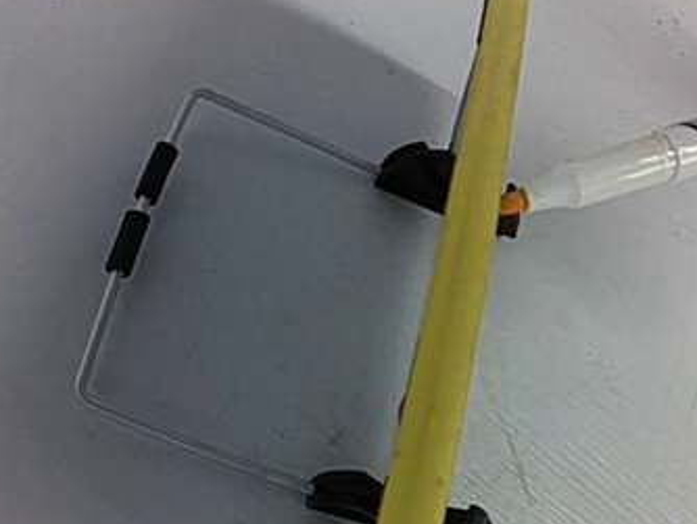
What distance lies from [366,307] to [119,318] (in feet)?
0.35

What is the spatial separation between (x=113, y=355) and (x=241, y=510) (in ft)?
0.25

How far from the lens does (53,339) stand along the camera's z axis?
0.26 m

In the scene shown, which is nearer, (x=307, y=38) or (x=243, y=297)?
(x=243, y=297)

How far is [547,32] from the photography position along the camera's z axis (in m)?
0.46

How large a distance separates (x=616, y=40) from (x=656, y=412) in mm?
287

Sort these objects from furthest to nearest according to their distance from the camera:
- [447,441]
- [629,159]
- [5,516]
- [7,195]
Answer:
[7,195]
[5,516]
[629,159]
[447,441]

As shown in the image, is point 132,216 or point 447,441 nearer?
point 447,441

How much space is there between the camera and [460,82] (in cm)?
40.1

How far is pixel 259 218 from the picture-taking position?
31.6 cm

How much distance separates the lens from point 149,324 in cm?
27.6

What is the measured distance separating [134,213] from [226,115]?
2.89 inches

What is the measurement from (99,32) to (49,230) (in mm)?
117

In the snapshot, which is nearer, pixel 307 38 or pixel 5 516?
pixel 5 516

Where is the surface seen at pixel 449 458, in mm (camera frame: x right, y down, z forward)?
(10, 19, 68)

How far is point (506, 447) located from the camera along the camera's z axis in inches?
11.97

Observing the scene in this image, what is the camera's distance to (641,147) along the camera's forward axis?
0.12 meters

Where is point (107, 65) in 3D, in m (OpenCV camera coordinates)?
(-0.118, -0.097, 0.327)

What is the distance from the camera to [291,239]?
31.6 cm

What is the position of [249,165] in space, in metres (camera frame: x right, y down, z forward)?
(-0.046, -0.045, 0.327)

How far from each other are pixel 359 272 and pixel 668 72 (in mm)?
331

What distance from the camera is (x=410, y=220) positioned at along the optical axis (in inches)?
13.52

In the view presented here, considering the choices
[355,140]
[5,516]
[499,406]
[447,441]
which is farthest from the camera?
[355,140]
